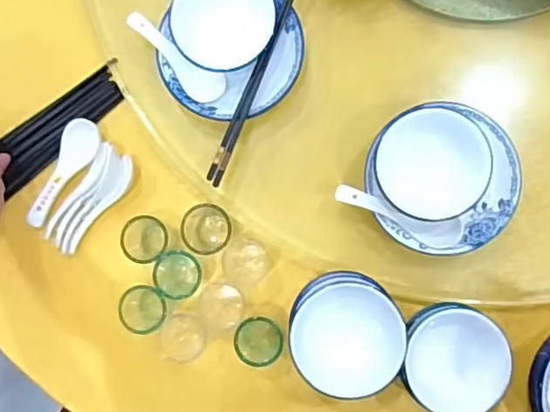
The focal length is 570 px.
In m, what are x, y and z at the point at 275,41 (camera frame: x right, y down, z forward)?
(0.001, -0.182, 0.634)

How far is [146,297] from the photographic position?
669mm

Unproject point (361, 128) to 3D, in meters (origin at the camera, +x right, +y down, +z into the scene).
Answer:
(0.102, -0.091, 0.674)

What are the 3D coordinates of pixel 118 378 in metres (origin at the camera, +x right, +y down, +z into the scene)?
(-0.183, 0.201, 0.666)

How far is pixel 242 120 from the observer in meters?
0.626

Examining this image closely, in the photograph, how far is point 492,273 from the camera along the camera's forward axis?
64.3 cm

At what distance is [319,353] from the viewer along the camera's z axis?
57.3 centimetres

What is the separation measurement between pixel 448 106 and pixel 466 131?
4.3 cm

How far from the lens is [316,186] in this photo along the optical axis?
667 millimetres

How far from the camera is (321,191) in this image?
2.189ft

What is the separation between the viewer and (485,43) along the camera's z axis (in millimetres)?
685

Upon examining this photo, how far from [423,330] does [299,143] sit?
25.0 cm

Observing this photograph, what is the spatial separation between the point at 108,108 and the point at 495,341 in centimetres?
51.5

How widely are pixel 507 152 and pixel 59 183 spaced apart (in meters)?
0.504

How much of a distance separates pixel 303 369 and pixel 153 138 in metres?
0.315

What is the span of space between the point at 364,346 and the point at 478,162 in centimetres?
22.0

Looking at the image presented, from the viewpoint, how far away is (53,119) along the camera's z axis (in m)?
0.694

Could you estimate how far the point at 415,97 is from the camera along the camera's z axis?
677 millimetres
